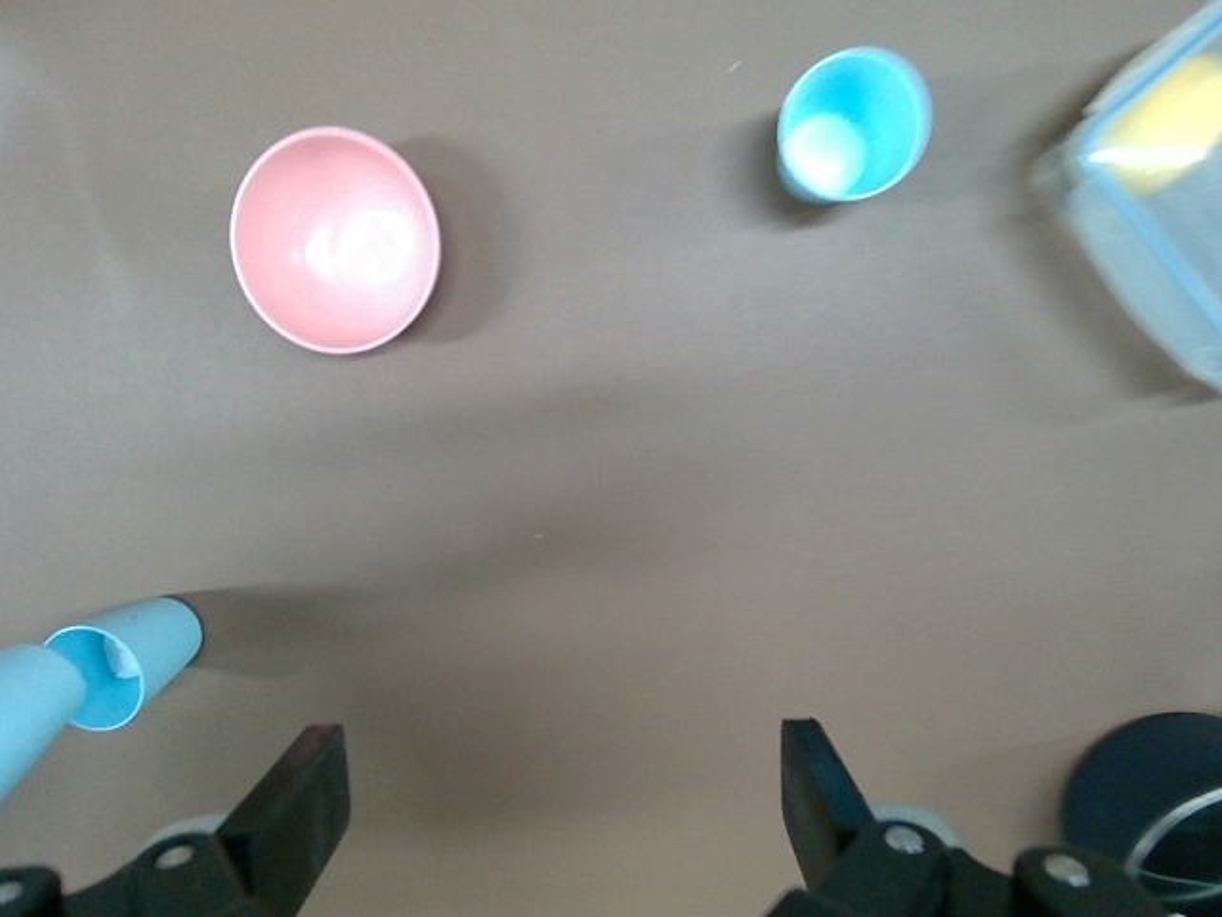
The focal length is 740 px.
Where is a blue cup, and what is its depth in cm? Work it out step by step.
Location: (854, 119)
Endpoints: (854, 48), (854, 199)
Size in pixels = 199 - 48 = 151 px
Actual size ≈ 8.6 cm
Distance from the camera = focal length * actual size / size in pixels = 740 * 8.6 / 151 = 42.1 cm
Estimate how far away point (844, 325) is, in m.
0.49
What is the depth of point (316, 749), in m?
0.14
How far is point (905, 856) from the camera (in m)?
0.10
